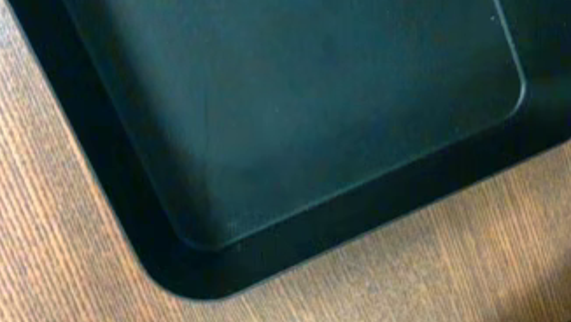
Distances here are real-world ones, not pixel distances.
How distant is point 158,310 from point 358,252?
0.296 ft

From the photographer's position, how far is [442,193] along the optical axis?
0.738ft

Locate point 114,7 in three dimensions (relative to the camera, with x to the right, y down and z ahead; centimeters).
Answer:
(-6.6, -6.0, 23.4)

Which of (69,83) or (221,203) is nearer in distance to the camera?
(69,83)

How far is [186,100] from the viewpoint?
9.42 inches

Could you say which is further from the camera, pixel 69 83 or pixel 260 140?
pixel 260 140

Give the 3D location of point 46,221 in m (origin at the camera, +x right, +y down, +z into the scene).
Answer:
(-0.097, 0.025, 0.240)

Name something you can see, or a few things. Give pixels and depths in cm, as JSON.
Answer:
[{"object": "shallow black tray", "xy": [300, 49], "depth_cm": 24.2}]

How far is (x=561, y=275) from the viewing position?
0.263 meters

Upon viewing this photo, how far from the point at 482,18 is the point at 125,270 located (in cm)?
18.9

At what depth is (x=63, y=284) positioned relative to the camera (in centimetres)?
24.3

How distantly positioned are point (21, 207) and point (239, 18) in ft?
0.382

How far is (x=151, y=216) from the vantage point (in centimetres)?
23.1

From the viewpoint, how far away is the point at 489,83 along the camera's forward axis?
0.820 feet

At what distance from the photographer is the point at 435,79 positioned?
0.248 metres

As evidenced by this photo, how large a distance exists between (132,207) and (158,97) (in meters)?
0.047

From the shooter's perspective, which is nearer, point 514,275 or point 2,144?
point 2,144

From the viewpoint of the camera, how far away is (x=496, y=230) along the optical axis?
0.847ft
